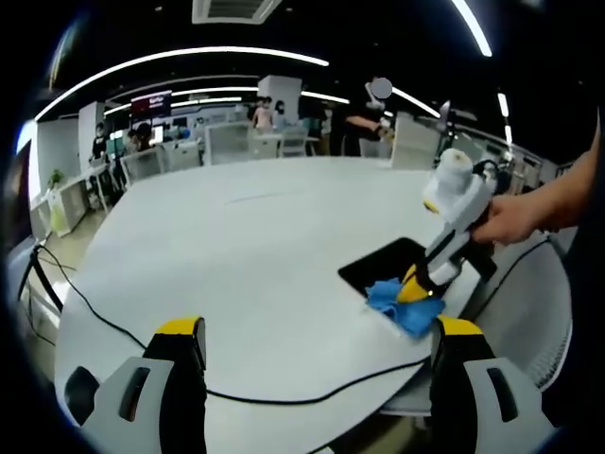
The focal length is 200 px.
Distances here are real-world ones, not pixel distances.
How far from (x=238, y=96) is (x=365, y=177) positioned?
5.059 metres

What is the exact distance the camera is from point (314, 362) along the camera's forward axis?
0.626 ft

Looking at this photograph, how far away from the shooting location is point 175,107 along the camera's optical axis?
3.473 metres

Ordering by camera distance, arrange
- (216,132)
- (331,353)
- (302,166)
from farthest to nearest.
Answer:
(216,132) > (302,166) > (331,353)

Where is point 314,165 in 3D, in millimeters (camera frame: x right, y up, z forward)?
(6, 356, 1061)

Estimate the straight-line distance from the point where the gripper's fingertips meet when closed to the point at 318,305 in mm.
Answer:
152

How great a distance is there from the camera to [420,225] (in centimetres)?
52.0

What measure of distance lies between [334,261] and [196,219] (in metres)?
0.356

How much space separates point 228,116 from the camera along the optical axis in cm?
425.6

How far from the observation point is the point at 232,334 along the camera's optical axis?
0.688 ft

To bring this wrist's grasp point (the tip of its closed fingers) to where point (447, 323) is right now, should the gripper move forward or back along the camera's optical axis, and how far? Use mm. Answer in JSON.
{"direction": "back", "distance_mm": 42}

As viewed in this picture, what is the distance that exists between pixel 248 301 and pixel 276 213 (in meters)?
0.289

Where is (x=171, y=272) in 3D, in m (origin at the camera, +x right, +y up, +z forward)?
(-0.247, -0.073, 0.282)

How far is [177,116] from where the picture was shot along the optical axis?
3.559 metres

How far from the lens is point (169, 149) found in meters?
2.057

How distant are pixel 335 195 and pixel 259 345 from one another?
54.4 centimetres

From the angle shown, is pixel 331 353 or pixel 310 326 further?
pixel 310 326

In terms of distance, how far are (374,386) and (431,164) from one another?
180.2 cm

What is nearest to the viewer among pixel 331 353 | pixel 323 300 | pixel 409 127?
pixel 331 353

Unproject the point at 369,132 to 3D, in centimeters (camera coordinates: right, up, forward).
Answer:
(48.7, 85.6, 155.7)

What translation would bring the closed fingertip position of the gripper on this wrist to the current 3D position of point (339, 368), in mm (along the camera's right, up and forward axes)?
(32, -103, 61)

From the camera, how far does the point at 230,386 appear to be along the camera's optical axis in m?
0.151

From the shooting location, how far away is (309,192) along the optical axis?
0.667 meters

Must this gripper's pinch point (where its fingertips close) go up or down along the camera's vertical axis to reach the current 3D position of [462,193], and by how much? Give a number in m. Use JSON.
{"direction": "up", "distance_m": 0.089}

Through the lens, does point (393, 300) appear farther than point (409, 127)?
No

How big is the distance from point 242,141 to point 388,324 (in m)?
1.879

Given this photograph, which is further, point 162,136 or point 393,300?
point 162,136
